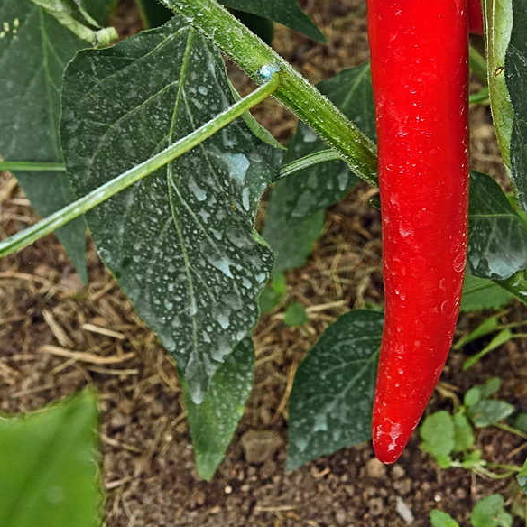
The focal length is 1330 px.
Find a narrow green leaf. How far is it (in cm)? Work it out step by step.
Location: (181, 204)
Edges: (128, 38), (202, 399)
Span in the image = sqrt((202 - 128)^2 + (399 - 38)^2) = 369 px
True span ≈ 10.2 cm
Depth = focal length * true span / span in the image = 1330 * 10.2 / 369 = 36.8 cm
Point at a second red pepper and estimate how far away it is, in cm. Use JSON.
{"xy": [414, 94], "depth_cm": 34.1}
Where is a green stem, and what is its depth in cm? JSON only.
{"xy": [226, 34], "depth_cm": 34.0}
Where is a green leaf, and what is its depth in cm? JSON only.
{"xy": [525, 42], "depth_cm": 34.6}
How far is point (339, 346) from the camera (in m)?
0.469
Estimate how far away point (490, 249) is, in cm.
40.3
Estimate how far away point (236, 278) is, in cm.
36.5
